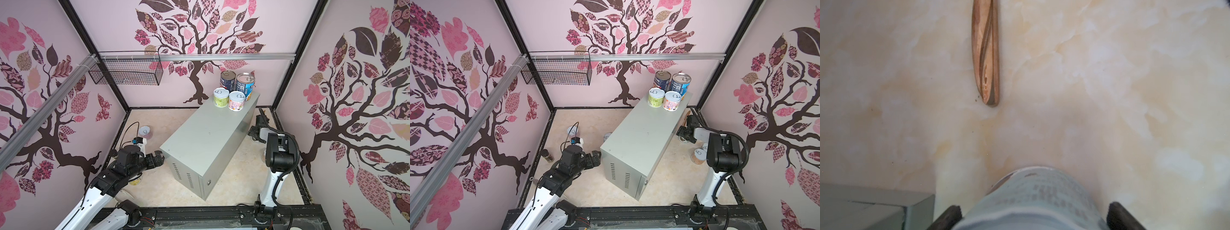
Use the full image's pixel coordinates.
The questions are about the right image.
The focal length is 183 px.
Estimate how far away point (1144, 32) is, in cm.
11.5
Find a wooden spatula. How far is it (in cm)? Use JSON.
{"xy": [985, 39], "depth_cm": 12.3}
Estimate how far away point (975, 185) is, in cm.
11.6
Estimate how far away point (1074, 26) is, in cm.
12.0
